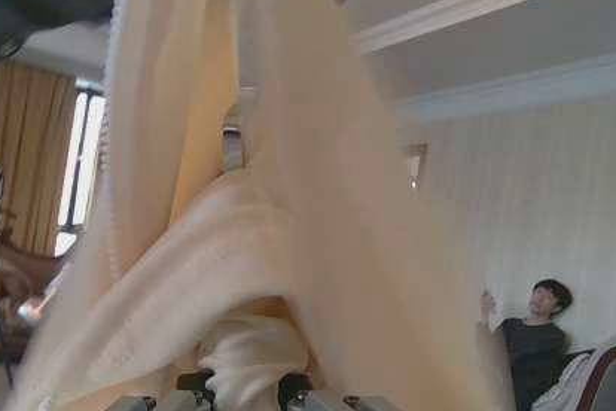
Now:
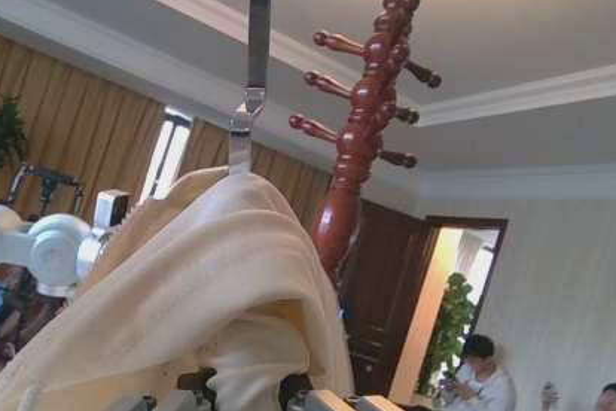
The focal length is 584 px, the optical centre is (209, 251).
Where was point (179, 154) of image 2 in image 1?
[98, 126]
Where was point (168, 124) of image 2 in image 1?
[82, 97]
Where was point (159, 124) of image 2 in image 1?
[73, 98]
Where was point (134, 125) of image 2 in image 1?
[47, 102]
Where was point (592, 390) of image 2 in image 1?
[524, 291]
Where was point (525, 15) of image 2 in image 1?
out of view
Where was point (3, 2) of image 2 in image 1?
out of view
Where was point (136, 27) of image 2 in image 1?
out of view
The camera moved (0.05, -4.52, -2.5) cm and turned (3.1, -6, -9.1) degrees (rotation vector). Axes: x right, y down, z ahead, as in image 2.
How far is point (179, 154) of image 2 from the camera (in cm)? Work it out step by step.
Match in image 1: (98, 126)
Lens distortion: small
Corrected for the turn = (98, 126) rotated by (-3.1, 6, 9.1) degrees = (179, 149)
Disparity in y = 149 - 154 = -5 px, too small to triangulate
Estimated depth ≈ 528.7 cm
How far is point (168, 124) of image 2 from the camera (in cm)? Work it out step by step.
Match in image 1: (82, 97)
Lens distortion: small
Corrected for the turn = (82, 97) rotated by (-3.1, 6, 9.1) degrees = (168, 119)
Disparity in y = 119 - 124 = -5 px, too small to triangulate
Estimated depth ≈ 519.0 cm
